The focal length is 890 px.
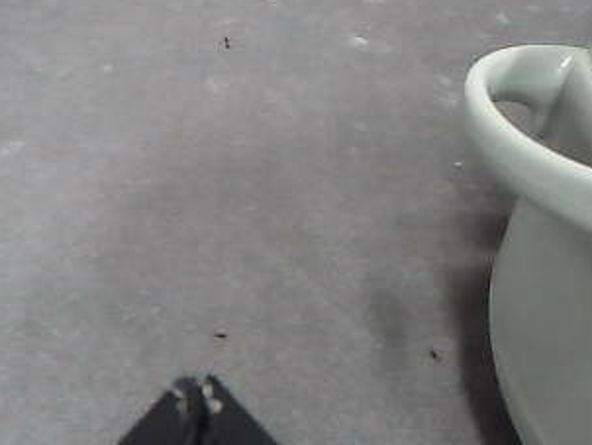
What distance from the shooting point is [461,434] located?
0.285m

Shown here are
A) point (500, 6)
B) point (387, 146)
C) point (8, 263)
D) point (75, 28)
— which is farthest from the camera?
point (500, 6)

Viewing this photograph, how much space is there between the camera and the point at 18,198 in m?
0.362

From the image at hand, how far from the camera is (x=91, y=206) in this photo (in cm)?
36.2

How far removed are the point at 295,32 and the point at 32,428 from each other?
0.326m

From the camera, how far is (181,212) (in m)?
0.366

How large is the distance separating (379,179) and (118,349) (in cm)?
15.6

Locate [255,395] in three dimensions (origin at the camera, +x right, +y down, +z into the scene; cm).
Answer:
(-1.3, 5.6, 28.7)

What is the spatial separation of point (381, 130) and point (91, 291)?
0.181 m

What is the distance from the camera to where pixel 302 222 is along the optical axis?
14.51 inches

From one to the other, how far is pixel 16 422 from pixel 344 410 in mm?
103

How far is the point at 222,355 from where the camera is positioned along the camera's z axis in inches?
11.83

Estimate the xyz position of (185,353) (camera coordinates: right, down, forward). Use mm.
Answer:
(-37, 45, 298)

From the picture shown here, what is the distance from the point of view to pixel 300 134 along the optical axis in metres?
0.429

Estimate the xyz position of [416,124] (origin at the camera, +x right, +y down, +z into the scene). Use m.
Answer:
(0.059, -0.048, 0.446)

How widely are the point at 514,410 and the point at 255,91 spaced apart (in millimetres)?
247

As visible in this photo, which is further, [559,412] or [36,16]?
[36,16]

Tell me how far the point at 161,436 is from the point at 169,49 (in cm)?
40.9

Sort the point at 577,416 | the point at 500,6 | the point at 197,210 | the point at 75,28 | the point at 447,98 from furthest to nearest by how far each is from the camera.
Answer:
1. the point at 500,6
2. the point at 75,28
3. the point at 447,98
4. the point at 197,210
5. the point at 577,416

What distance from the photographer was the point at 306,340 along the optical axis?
312mm

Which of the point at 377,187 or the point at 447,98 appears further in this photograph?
the point at 447,98

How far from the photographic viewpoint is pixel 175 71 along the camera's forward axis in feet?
1.551

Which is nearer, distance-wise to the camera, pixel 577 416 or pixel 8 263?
pixel 577 416
